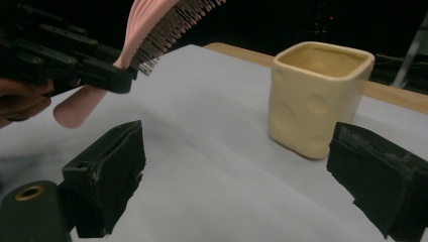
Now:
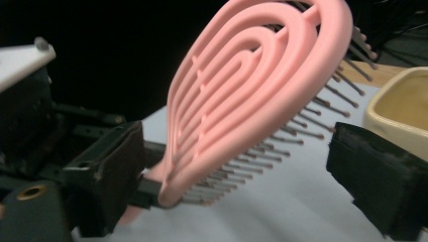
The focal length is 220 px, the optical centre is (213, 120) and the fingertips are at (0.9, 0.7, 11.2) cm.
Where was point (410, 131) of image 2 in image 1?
[305, 73]
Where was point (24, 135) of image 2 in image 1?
out of view
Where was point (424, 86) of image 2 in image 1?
[315, 57]
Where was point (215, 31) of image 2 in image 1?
out of view
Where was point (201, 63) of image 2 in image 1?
out of view
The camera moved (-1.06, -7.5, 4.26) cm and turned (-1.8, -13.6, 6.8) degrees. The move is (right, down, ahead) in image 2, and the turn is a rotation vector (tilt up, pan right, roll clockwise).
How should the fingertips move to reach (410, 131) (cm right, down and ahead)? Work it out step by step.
Same point in image 1: (305, 73)
Lens distortion: small
Corrected for the turn = (305, 73) rotated by (1.8, 13.6, -6.8) degrees = (368, 43)
Shift in y = 43 - 131 = -88 px
Pixels from centre = 43 - 120 = -77 px
Depth = (focal length · move down - pixels from centre · move ahead) / shift = (220 · (-7.5) - (-77) · 4.26) / (-88) = (-1650 - (-328.02)) / (-88) = -1321.98 / (-88) = 15.0 cm
Right of the camera = (x - centre x) · depth / focal length = (410 - 213) · 15.0 / 220 = 13.4 cm
Down from the camera = (y - centre y) · depth / focal length = (131 - 120) · 15.0 / 220 = 0.8 cm
Offset = (right, down, depth) - fingertips = (13.4, 0.8, 15.0) - (0.9, 0.7, 11.2) = (12.5, 0.1, 3.8) cm
Between the fingers? no
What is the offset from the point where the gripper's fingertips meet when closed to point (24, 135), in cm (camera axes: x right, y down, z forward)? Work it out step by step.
Same point in image 1: out of view, so can't triangulate
Depth ≈ 13.9 cm
Right of the camera ≈ -12.1 cm
Down from the camera ≈ 1.0 cm
Offset = (right, down, depth) - fingertips = (-12.1, 1.0, 13.9) - (0.9, 0.7, 11.2) = (-13.0, 0.3, 2.7) cm
Between the fingers? no
